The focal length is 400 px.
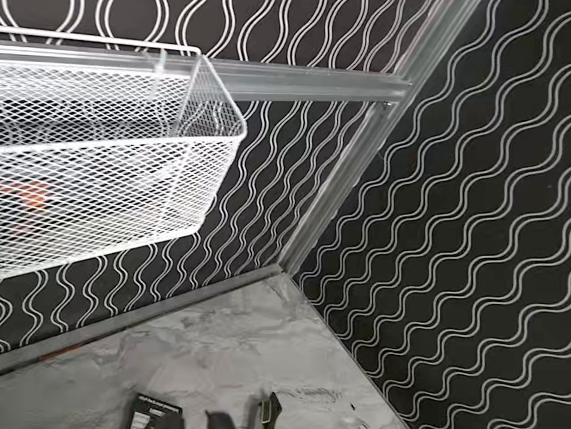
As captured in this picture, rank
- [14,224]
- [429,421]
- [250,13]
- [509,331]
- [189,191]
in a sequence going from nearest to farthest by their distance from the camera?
1. [14,224]
2. [189,191]
3. [250,13]
4. [509,331]
5. [429,421]

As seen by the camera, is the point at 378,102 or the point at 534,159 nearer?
the point at 534,159

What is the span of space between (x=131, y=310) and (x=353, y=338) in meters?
0.453

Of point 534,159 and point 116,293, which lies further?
point 534,159

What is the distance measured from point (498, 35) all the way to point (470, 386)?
49.3 cm

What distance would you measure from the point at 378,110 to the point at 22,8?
575 millimetres

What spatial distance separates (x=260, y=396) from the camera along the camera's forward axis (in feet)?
2.061

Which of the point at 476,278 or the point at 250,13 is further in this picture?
the point at 476,278

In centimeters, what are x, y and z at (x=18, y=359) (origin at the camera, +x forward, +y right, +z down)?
(48.0, -36.0, 18.4)

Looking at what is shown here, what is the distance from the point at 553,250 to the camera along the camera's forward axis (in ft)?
2.037

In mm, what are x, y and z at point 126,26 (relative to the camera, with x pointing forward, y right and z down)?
(340, -144, -160)

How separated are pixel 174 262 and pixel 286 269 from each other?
0.328 metres

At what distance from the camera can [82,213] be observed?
247mm

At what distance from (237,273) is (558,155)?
0.519 metres

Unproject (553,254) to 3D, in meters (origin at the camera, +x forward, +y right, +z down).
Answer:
(0.621, 0.341, 0.049)

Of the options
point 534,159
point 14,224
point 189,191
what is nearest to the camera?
point 14,224

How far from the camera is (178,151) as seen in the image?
0.268 metres

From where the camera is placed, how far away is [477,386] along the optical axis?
0.709 metres

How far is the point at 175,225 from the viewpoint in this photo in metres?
0.332

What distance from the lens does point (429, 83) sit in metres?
0.705

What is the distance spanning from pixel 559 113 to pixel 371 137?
0.247m

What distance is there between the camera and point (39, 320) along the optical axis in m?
0.501

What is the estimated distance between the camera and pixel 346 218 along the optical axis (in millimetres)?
839
